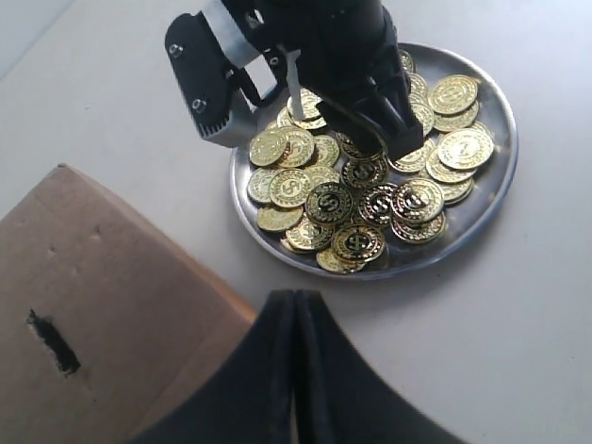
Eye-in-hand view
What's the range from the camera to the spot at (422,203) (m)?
0.302
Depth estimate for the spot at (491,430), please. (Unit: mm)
244
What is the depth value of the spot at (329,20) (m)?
0.209
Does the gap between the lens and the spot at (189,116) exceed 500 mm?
Nope.
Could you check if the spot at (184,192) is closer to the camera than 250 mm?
Nope.
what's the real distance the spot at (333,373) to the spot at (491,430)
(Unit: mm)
205
